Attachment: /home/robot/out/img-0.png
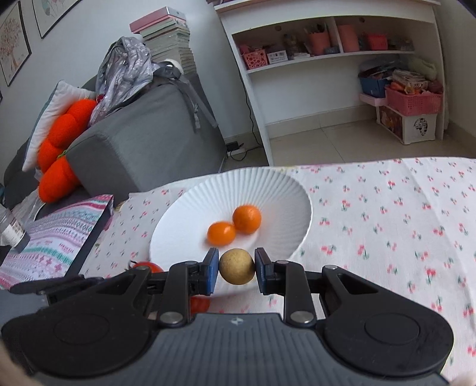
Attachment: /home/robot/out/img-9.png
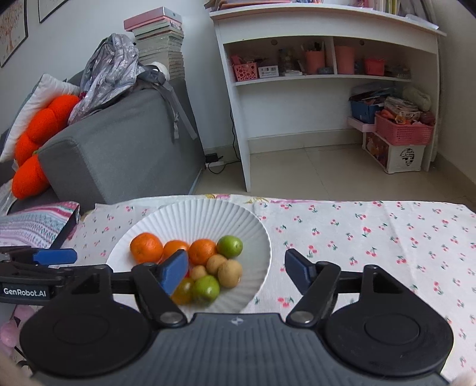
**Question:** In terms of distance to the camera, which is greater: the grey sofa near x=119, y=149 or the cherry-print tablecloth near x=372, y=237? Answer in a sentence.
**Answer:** That would be the grey sofa.

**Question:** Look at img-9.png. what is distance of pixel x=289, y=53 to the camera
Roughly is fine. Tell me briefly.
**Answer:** About 87 cm from the camera.

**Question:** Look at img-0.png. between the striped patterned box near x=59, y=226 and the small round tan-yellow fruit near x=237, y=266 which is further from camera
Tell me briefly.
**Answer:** The striped patterned box, I'd say.

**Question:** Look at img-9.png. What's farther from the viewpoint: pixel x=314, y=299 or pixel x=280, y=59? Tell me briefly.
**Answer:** pixel x=280, y=59

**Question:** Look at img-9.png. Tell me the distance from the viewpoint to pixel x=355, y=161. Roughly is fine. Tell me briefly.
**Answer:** About 103 cm.

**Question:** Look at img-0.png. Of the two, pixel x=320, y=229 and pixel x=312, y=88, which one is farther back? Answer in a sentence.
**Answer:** I'd go with pixel x=312, y=88.

